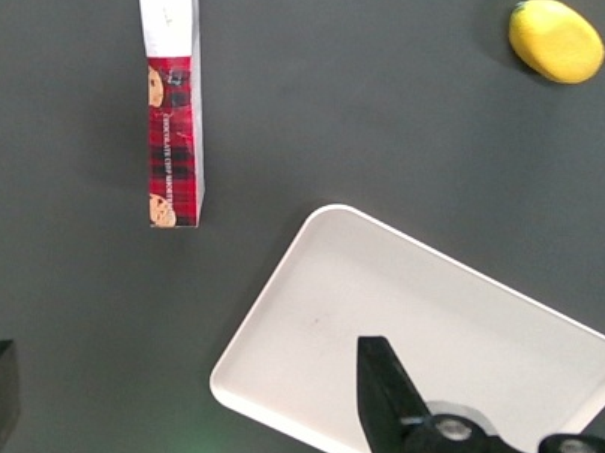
With respect to the TCP, which is closer, the lemon near column 554, row 38 or the cookie box near column 171, row 72? Answer: I'd say the cookie box.
